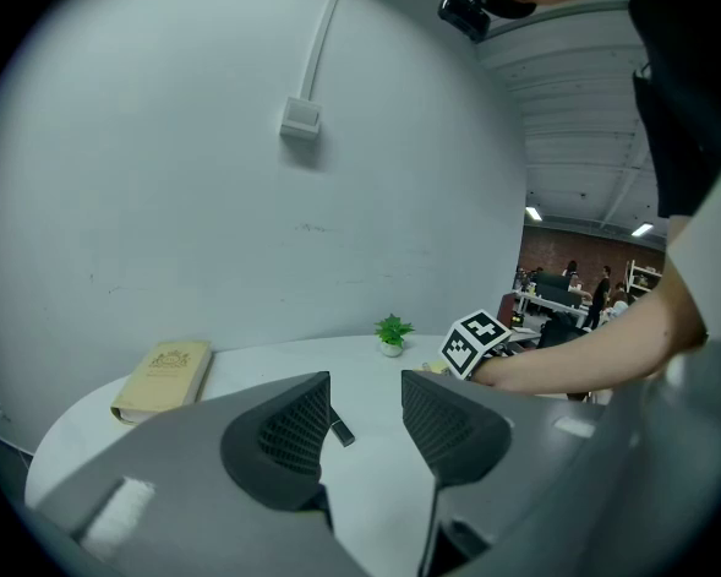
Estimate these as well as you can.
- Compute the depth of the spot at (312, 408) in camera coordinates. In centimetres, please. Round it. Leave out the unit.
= 8
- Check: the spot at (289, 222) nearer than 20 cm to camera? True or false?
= False
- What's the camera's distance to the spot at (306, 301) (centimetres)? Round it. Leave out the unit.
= 51
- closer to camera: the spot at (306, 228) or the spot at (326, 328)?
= spot at (306, 228)
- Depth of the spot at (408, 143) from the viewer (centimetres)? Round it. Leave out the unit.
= 52
